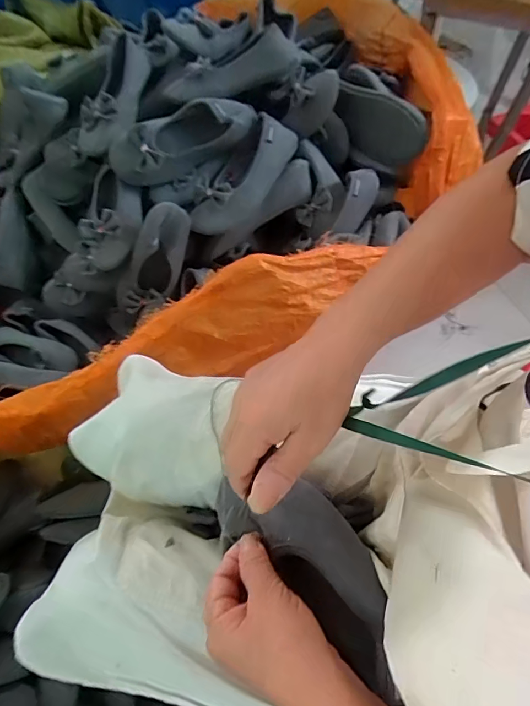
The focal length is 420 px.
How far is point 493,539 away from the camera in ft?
0.749

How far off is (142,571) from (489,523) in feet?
0.940

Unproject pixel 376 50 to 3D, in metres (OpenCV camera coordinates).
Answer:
(0.245, -0.662, 0.930)

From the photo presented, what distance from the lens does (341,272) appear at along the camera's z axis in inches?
25.73

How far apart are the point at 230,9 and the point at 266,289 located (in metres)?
1.178

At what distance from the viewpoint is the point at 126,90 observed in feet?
2.448

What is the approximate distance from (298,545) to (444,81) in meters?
0.885

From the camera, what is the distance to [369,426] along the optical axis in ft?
0.893

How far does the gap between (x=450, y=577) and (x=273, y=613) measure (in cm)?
11.4

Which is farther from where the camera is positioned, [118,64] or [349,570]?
[118,64]

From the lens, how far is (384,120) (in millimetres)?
794

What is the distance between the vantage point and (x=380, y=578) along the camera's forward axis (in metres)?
0.328

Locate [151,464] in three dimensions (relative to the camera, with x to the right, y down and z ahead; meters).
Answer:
(-0.106, 0.104, 0.394)

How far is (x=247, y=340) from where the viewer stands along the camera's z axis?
26.59 inches

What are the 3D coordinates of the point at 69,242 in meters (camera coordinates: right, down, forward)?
(-0.384, -0.218, 0.831)

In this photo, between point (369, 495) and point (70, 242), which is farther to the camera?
point (70, 242)

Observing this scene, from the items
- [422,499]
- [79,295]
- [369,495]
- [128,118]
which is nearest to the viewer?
[422,499]

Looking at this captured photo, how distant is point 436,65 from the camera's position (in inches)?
31.64

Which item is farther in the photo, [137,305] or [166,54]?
[166,54]

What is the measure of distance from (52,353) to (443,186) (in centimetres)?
77.8

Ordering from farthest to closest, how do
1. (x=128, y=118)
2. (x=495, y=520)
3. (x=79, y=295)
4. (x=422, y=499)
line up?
(x=79, y=295) > (x=128, y=118) > (x=422, y=499) > (x=495, y=520)

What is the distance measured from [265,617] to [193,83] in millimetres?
791

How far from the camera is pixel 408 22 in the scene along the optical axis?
33.56 inches
